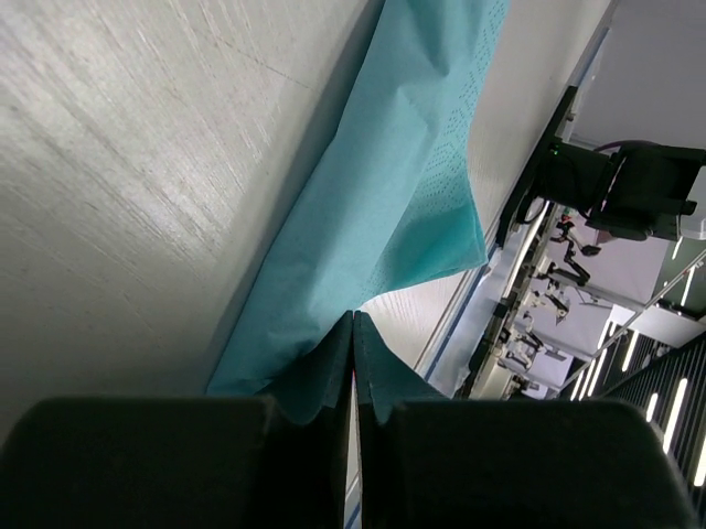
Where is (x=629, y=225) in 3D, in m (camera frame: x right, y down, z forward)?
(0.280, -0.046, 0.432)

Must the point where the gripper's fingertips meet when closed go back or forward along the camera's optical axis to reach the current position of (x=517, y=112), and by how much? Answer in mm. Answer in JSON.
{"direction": "forward", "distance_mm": 173}

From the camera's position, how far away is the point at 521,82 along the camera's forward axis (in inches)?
11.37

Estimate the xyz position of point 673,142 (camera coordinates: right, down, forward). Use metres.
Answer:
(0.581, -0.233, 0.774)

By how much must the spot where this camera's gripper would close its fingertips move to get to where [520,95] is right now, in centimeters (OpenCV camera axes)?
(12.0, -14.1, 15.3)

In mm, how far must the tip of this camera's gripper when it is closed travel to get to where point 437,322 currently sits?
252

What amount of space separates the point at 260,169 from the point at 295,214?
1.9cm

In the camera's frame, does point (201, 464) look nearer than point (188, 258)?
Yes

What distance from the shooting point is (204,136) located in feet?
0.224

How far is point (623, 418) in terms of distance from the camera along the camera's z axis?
3.3 cm

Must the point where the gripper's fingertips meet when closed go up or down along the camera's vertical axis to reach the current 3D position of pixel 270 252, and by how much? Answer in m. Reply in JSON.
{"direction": "up", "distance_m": 0.021}

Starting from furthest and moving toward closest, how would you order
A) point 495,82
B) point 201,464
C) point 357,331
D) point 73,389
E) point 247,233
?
1. point 495,82
2. point 357,331
3. point 247,233
4. point 73,389
5. point 201,464

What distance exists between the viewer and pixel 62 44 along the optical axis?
0.151ft

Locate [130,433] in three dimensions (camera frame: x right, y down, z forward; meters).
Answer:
(-0.016, 0.012, 0.032)

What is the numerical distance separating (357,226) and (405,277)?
63 mm

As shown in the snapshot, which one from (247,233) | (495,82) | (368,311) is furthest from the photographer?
(495,82)

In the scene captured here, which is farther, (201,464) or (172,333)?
(172,333)

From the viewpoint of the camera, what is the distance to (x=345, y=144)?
0.335 ft

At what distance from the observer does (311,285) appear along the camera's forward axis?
0.346 ft

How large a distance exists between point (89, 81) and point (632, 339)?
3.860 m

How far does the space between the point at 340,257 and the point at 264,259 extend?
0.020 m

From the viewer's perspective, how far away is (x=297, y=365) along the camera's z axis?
0.096 m

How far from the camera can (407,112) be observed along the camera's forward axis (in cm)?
10.8

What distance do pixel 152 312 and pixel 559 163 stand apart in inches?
19.95

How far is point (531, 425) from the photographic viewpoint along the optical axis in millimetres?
32

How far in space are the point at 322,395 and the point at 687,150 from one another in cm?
48.2

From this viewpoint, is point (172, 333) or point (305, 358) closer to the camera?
point (172, 333)
